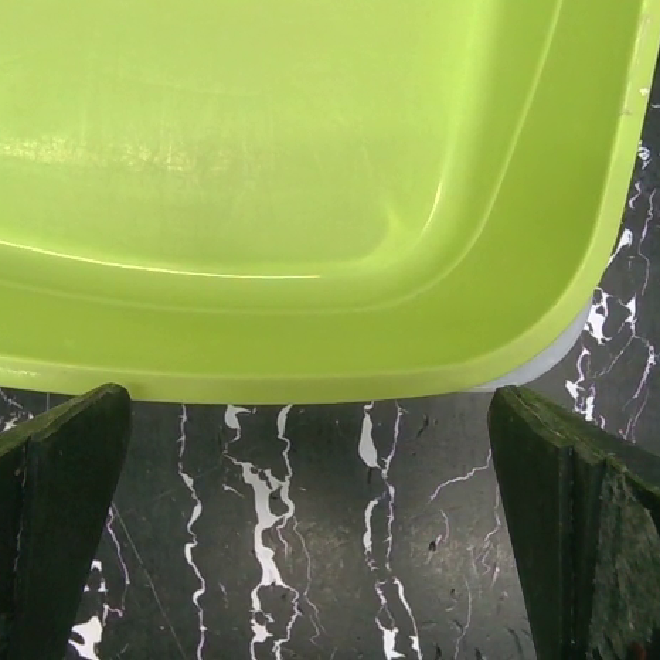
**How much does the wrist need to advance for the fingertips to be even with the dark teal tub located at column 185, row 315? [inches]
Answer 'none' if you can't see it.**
none

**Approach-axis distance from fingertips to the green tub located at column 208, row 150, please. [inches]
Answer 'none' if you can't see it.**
About 4.6 inches

